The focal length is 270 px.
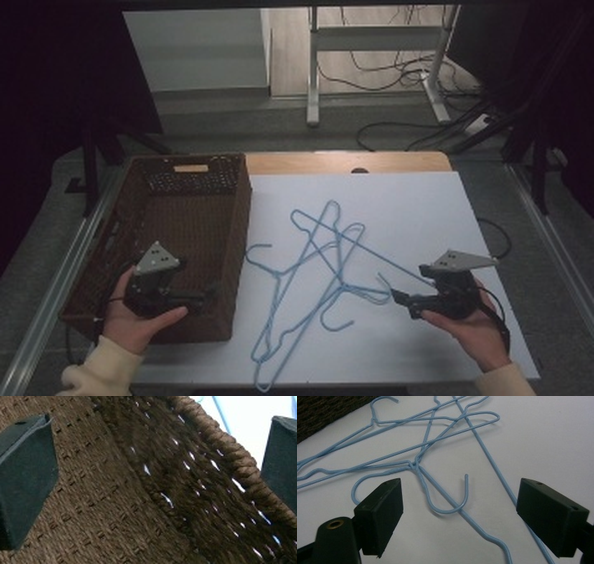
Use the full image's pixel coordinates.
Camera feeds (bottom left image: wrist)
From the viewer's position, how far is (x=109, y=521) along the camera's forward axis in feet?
0.71

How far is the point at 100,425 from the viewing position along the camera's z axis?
0.25 meters

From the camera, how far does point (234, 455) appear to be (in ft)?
0.38

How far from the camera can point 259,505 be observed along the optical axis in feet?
0.37

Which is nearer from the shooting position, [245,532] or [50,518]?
[245,532]

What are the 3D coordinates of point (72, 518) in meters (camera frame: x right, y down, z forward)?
(-0.059, 0.030, 0.215)

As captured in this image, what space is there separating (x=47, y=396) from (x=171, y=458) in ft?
0.54

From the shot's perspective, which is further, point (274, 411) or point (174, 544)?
point (274, 411)

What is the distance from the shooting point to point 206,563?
0.685 ft

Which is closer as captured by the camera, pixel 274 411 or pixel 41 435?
pixel 41 435

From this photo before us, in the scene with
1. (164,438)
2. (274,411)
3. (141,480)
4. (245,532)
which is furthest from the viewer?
(274,411)

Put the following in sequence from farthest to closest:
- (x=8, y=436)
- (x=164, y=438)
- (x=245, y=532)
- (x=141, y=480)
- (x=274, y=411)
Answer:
1. (x=274, y=411)
2. (x=141, y=480)
3. (x=164, y=438)
4. (x=245, y=532)
5. (x=8, y=436)

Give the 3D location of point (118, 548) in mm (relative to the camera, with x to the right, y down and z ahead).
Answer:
(-23, 51, 208)

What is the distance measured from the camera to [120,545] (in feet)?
0.69

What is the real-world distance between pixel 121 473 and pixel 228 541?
0.11m

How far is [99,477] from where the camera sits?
0.23 m

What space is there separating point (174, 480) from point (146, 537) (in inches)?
2.17

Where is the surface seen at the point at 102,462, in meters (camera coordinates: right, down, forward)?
(-0.040, -0.015, 0.236)

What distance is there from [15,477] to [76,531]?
0.14 meters

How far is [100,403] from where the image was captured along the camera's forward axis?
0.24 metres

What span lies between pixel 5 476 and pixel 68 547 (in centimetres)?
14.6

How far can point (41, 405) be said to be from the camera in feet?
0.84

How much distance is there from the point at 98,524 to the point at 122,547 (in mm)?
26
